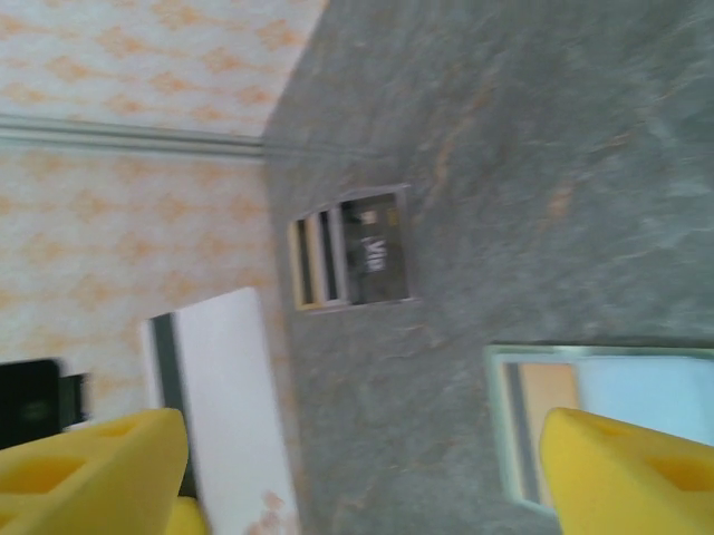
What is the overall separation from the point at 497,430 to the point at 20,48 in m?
0.684

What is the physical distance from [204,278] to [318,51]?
42.1 cm

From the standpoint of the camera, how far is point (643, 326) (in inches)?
8.35

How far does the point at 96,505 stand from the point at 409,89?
369 millimetres

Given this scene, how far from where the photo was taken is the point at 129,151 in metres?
0.737

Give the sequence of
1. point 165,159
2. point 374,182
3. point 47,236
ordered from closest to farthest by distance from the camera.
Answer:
point 374,182, point 47,236, point 165,159

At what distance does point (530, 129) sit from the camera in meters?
0.265

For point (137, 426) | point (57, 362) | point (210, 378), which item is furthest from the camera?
point (57, 362)

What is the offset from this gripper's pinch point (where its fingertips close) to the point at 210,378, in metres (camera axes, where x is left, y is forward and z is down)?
(0.048, 0.045, 0.001)

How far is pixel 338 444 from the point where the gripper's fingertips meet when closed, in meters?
0.493

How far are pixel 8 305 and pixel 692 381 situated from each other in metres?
0.787

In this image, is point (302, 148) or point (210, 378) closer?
point (210, 378)

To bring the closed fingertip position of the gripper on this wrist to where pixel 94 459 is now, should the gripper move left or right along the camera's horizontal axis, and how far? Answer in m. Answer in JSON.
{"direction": "left", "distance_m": 0.042}

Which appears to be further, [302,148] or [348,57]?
[302,148]

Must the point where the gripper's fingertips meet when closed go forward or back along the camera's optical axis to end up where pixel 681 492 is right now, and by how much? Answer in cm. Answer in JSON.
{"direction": "back", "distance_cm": 3.4}

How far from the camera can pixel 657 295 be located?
206 mm

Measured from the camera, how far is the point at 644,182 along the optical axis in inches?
8.19

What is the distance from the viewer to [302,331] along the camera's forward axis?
25.15 inches

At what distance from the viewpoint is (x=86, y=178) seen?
70.7cm

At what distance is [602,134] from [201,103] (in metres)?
0.635

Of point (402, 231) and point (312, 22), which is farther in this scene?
point (312, 22)

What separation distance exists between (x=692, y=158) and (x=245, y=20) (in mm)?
520

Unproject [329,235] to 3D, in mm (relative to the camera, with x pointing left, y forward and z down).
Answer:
(30, 415, -27)

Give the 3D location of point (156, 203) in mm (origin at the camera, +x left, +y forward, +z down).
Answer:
(353, 748, -104)

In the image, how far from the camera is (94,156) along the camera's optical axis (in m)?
0.720

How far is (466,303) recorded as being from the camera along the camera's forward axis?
0.325 metres

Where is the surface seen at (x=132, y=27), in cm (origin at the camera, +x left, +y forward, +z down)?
(27.9, 52.6, -28.8)
